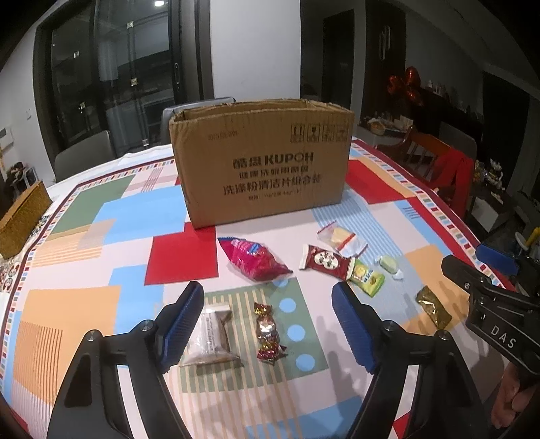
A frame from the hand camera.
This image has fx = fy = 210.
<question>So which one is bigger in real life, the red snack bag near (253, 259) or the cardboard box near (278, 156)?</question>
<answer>the cardboard box</answer>
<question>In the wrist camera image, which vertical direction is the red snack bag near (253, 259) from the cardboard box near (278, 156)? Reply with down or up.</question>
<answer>down</answer>
